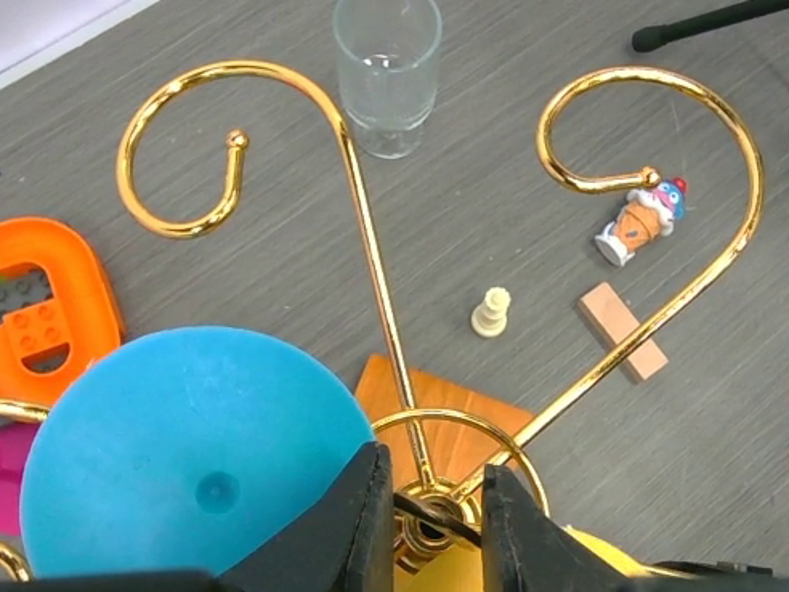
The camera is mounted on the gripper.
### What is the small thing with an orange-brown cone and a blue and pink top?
It looks like a toy figure of an ice cream cone.

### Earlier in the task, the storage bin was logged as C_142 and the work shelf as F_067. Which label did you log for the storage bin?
The storage bin was logged as C_142.

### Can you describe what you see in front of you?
A shiny gold stand with curled arms rises over a grey wood-grain surface, with a blue rounded object, a clear glass, a wooden block and some small toys around it, and my dark gripper is at the bottom edge.

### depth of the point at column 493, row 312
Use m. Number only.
0.470

